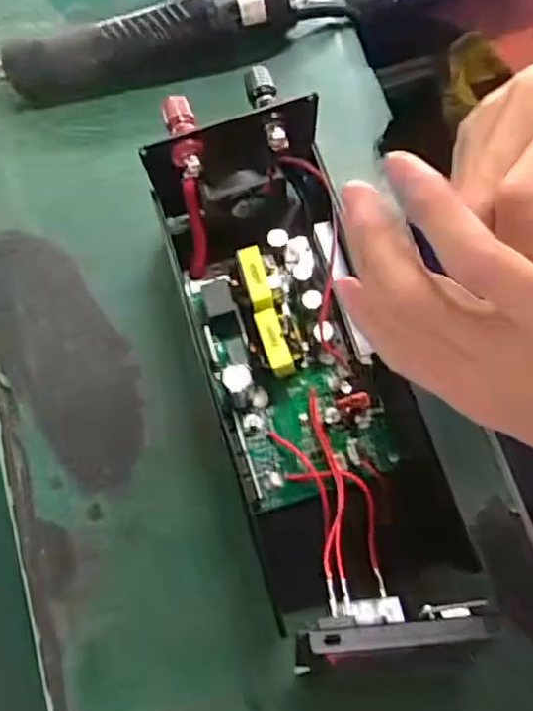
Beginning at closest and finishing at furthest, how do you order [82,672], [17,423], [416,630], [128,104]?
[416,630] → [82,672] → [17,423] → [128,104]

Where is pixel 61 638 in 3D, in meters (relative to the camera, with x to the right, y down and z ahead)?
(-0.112, 0.154, 0.336)

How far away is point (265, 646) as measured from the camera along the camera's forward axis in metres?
0.342

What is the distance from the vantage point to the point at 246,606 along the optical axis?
350 millimetres

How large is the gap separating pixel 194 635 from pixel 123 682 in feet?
0.141

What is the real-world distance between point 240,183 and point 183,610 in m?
0.242

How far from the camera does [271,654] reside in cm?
34.0

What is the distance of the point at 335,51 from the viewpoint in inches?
17.01

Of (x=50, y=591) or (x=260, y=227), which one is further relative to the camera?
(x=260, y=227)

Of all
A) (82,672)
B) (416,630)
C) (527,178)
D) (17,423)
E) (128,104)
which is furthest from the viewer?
(128,104)

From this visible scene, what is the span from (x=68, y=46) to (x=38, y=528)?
0.309m

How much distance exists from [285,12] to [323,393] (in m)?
0.263

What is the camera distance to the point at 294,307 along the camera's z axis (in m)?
0.371

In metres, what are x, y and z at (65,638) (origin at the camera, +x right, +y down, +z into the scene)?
(-0.110, 0.154, 0.336)

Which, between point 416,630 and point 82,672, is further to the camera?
point 82,672

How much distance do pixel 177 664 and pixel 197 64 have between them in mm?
381

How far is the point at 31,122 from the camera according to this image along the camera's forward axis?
418 millimetres

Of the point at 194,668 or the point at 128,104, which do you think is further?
the point at 128,104

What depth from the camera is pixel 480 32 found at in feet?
3.186

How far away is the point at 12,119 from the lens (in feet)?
1.371

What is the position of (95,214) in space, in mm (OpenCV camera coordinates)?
(-114, -94, 401)

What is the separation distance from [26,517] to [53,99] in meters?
0.281

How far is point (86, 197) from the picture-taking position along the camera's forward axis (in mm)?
404
